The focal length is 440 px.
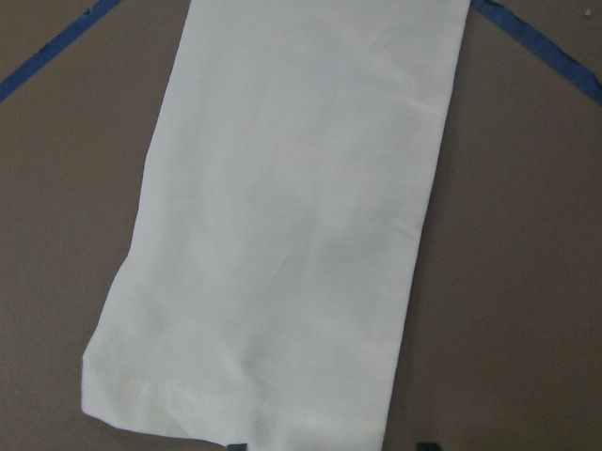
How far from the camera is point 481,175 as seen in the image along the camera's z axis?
176mm

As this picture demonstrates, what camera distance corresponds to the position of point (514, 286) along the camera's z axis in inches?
6.50

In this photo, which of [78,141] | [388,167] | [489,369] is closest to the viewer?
[489,369]

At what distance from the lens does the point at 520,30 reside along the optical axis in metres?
0.19

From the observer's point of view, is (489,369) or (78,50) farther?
(78,50)

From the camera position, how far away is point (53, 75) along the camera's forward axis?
21.5 centimetres

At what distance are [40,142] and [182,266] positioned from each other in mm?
96

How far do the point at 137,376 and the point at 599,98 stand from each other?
21.8 cm

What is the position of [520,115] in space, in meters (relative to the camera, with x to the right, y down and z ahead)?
(0.090, -0.047, 0.180)

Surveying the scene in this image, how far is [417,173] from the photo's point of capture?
0.18 meters

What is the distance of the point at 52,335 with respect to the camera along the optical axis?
0.607ft

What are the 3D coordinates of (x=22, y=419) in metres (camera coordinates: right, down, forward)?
(-0.115, 0.079, 0.178)

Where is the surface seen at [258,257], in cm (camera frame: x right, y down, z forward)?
(-1.8, 1.2, 18.0)

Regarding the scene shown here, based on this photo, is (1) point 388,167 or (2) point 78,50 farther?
(2) point 78,50

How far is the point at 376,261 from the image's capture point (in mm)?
173

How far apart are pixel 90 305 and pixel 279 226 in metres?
0.09

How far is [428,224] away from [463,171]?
26mm

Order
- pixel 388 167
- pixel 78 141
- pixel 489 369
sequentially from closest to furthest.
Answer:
1. pixel 489 369
2. pixel 388 167
3. pixel 78 141

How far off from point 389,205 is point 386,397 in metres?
0.07

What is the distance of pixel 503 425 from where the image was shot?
15.5 cm

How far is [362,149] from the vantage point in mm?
184

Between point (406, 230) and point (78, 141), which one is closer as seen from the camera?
point (406, 230)

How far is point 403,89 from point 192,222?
0.11m
